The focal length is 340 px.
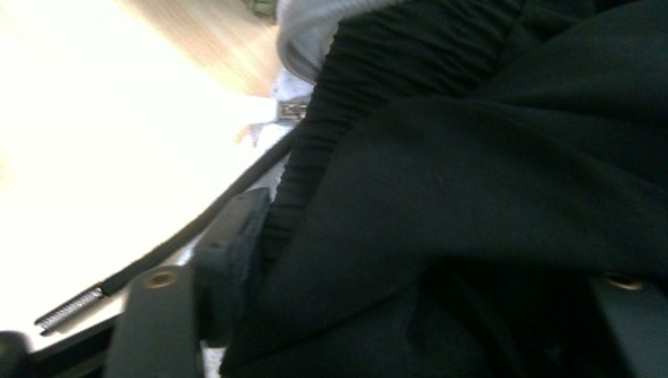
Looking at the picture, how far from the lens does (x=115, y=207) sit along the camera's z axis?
0.113 meters

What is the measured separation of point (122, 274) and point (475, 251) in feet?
0.338

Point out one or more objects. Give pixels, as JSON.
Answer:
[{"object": "black garment", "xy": [473, 172]}]

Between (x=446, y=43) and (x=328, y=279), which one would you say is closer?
(x=328, y=279)

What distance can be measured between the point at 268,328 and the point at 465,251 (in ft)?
0.135

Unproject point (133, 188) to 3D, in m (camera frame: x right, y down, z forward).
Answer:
(-0.068, -0.001, 0.115)

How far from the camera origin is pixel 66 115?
0.121m

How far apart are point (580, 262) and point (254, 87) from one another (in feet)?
0.370

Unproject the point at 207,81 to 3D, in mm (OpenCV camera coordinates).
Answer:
(-47, -41, 129)

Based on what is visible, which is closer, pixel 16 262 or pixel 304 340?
pixel 304 340

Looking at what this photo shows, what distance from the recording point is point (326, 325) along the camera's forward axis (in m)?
0.065

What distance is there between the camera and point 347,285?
0.219ft

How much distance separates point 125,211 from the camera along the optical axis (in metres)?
0.113

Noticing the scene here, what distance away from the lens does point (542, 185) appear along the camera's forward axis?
70 mm

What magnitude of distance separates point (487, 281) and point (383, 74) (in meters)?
0.061

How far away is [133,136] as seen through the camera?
121 millimetres

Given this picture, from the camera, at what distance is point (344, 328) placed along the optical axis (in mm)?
66
